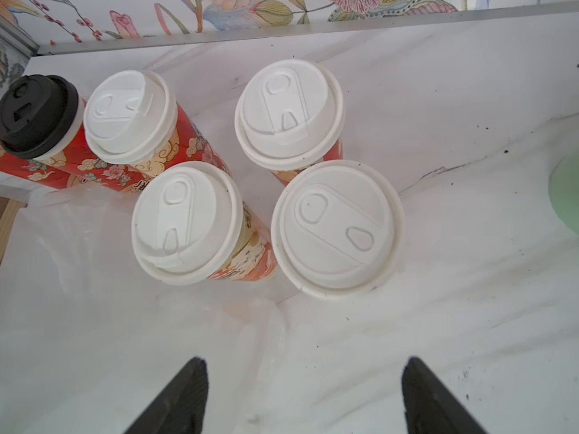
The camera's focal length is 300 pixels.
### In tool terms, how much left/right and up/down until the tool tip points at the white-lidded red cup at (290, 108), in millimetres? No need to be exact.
left: 11, up: 51

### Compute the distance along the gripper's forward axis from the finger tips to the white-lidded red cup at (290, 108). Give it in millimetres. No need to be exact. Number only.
164

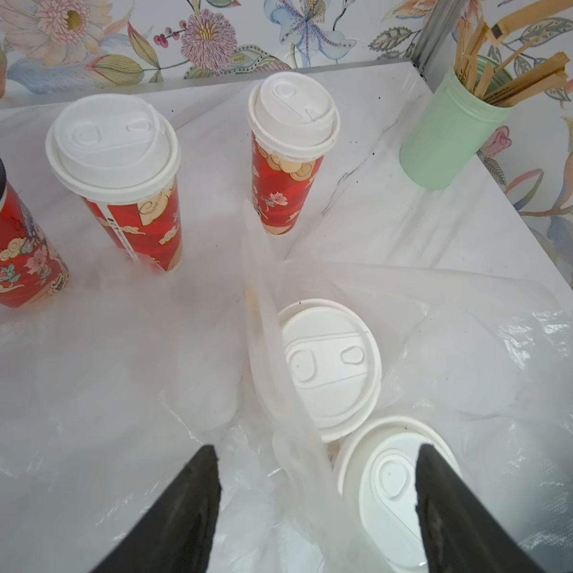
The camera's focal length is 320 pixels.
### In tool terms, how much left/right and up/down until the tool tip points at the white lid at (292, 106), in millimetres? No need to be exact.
left: 23, up: 87

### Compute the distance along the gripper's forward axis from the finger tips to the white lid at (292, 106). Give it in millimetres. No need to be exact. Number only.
264

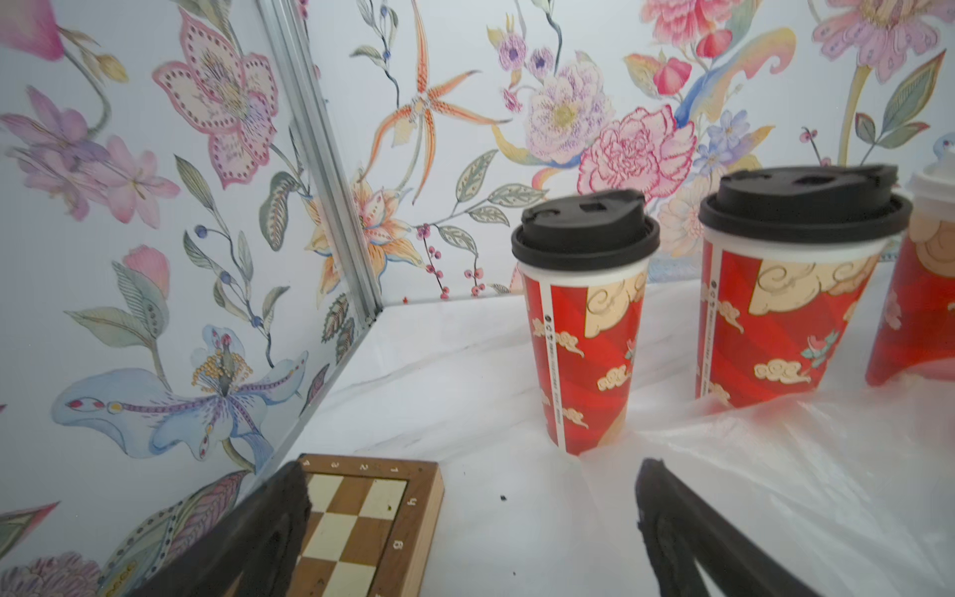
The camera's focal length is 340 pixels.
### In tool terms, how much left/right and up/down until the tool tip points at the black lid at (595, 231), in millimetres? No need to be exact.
right: 65, up: 34

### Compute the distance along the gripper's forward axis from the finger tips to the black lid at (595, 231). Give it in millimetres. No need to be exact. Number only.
109

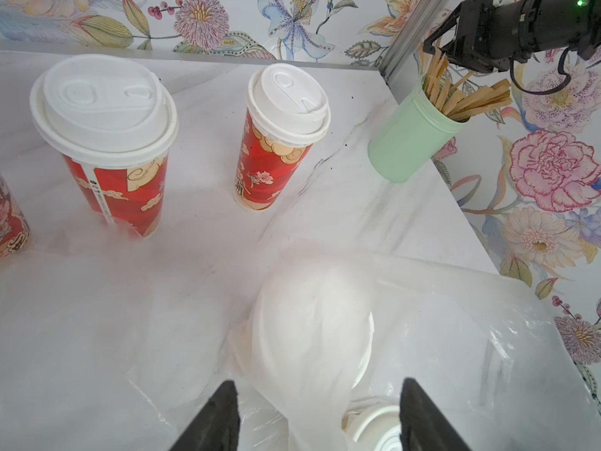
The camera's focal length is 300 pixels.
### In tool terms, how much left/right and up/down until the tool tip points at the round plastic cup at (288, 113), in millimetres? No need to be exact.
left: 30, up: 54

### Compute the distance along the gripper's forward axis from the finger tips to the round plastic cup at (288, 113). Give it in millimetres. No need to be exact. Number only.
226

